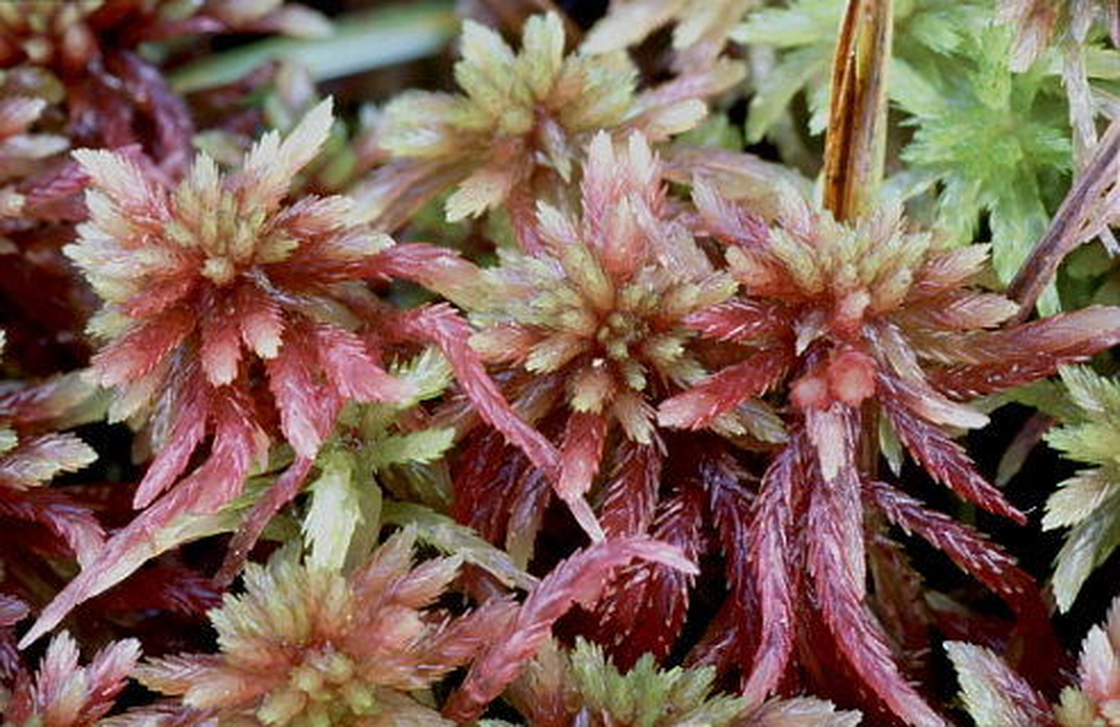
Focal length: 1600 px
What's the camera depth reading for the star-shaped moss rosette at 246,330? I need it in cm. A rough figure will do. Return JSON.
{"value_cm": 7}
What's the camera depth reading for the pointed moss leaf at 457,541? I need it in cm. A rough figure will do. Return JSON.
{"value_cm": 7}
